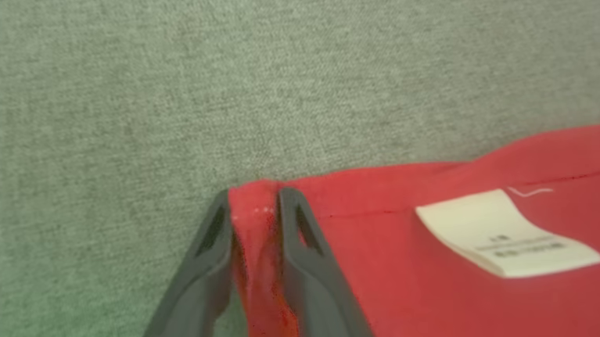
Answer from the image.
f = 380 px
- Quick one: the point at x=443, y=25 or the white care label near x=506, y=234, which is farther out from the camera?
- The point at x=443, y=25
- In this image, which is closer: the point at x=599, y=83 or the point at x=34, y=154?
- The point at x=34, y=154
- Need depth of the point at x=570, y=297 from the camera. I need it in cm.
- 11.6 cm
- From where this photo was taken, how far away is the point at x=461, y=299 in cm?
- 10.6 cm
- depth from camera for the point at x=385, y=204
I need it in cm.
- 10.9 cm
- Depth reading at the point at x=407, y=209 in cm?
- 11.1 cm
